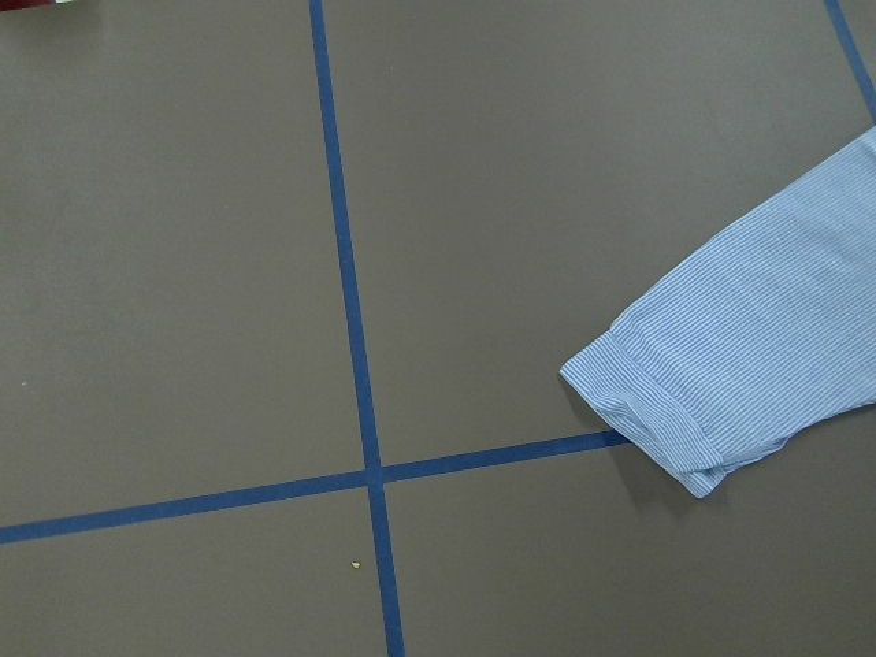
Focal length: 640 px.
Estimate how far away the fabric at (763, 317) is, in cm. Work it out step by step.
True size ≈ 13.5 cm
Edge pixels: (711, 240), (830, 415)
Apparent size = √((830 − 711)² + (415 − 240)²) = 212 px
Distance from the camera = focal length × true size ÷ apparent size = 640 × 13.5 ÷ 212 = 40.8 cm
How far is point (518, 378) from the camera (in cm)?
41.4
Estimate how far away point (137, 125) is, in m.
0.464
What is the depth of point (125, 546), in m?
0.386
